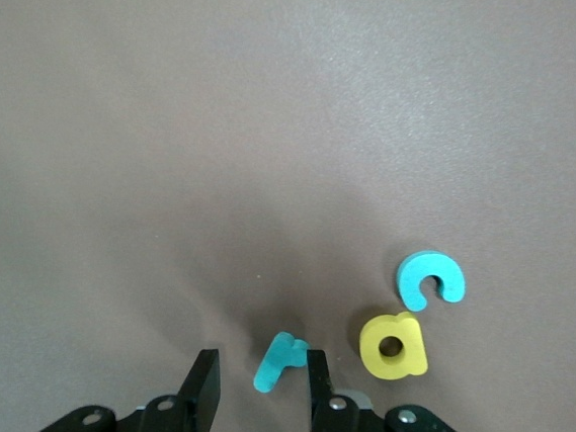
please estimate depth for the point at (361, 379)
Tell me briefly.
Approximately 16.3 cm.
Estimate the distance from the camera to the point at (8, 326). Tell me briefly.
I'd say 17.8 cm.
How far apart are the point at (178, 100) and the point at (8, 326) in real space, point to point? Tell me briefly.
They're about 13.0 cm apart.
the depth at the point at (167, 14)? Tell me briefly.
About 15.8 cm from the camera.
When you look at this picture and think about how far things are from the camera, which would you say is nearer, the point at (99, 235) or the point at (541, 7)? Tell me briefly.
The point at (541, 7) is closer.
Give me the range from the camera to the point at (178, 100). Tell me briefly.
Maybe 16.0 cm.
